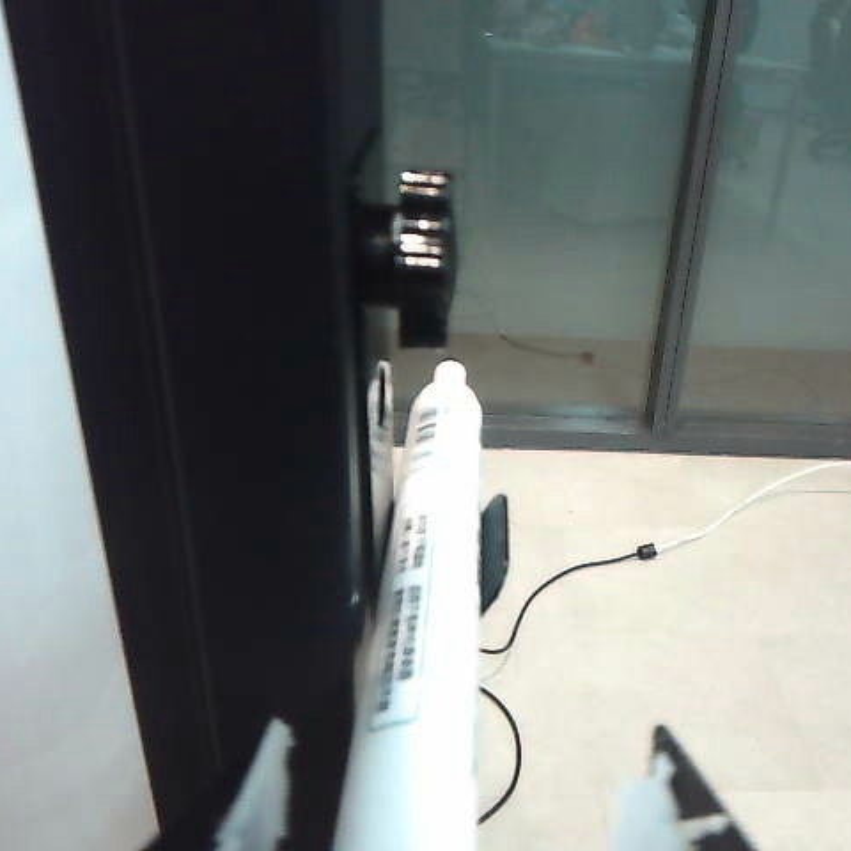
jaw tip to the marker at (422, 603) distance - 0.020 metres.
